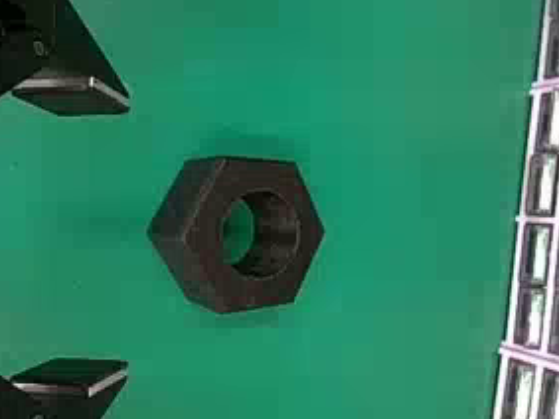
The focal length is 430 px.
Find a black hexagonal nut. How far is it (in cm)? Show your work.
Pixel: (257, 283)
Edge pixels: (155, 246), (319, 218)
Apparent size = √((319 - 155)² + (246 - 218)²) = 166 px
True size ≈ 9.7 cm
Depth = focal length · true size / apparent size = 430 · 9.7 / 166 = 25.1 cm
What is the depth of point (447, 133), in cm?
43.6
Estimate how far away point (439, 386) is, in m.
0.462
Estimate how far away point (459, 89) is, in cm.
44.4
